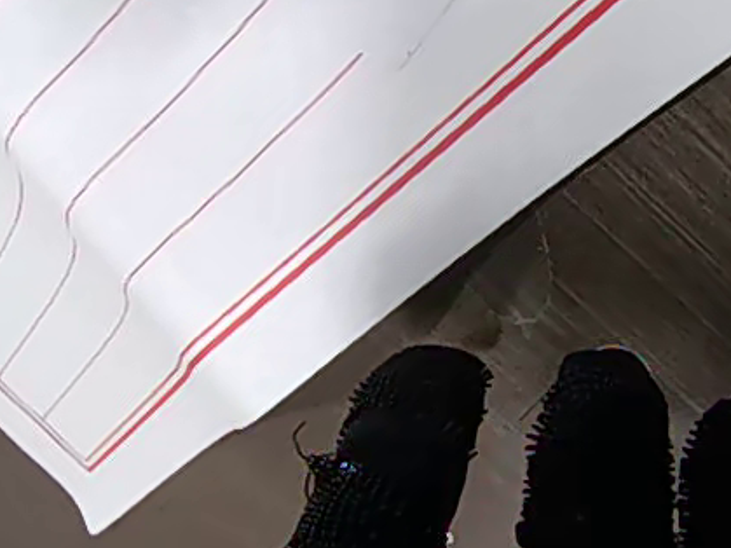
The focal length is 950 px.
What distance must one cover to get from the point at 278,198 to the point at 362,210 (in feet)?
0.056

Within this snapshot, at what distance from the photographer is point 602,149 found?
0.448 ft

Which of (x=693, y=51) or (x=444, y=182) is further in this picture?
(x=444, y=182)

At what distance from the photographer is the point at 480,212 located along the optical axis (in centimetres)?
15.2

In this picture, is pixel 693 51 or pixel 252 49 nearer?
pixel 693 51

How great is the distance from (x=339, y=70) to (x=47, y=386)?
136mm

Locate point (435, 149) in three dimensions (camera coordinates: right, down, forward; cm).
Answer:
(1.1, -2.0, 15.0)

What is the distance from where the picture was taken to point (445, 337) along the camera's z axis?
172 mm

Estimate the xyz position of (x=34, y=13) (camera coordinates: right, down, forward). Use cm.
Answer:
(-5.7, -4.5, 17.3)

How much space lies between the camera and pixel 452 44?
139 mm

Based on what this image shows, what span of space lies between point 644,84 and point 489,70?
0.075 ft

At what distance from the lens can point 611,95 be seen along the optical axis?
13.0cm

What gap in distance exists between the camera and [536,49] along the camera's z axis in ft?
0.435

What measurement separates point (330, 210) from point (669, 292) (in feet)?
0.196

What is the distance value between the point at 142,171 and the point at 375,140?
0.172 ft

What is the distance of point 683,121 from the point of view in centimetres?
12.8

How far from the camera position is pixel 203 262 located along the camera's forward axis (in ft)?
0.628

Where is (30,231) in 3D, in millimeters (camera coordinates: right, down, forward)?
(-72, -9, 215)

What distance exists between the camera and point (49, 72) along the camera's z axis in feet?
0.592

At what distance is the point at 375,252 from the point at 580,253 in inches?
1.48
